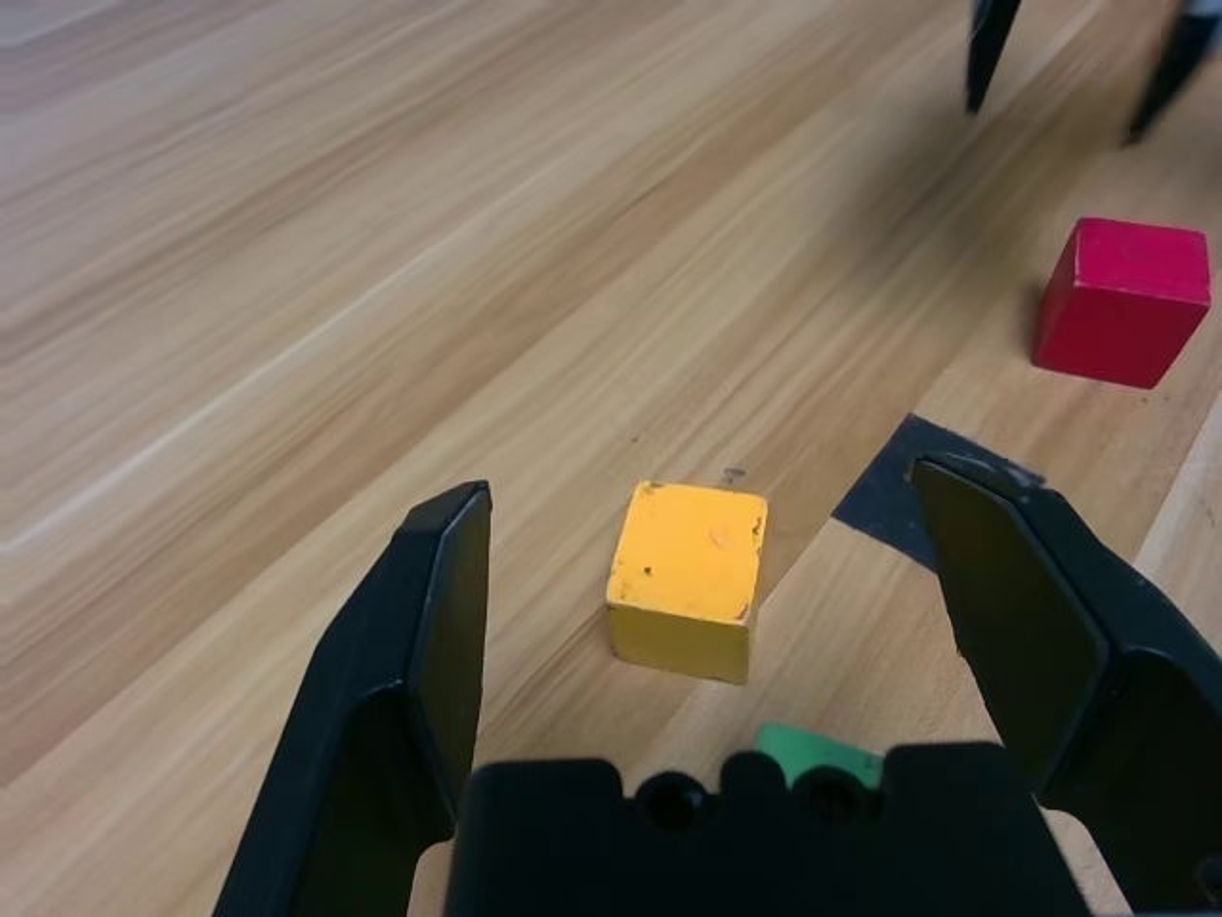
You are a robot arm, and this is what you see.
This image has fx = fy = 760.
Would a gripper moving from the red block @ 1127,297 to the yellow block @ 680,591 need to go leftward in the frame?
yes
If the arm adds an item to the right end of the row formed by the red block @ 1127,297 and the yellow block @ 680,591, which one does it go next to, the red block @ 1127,297 or the yellow block @ 680,591?
the red block
If the picture were flipped upside down, would the red block @ 1127,297 be above the yellow block @ 680,591?
no
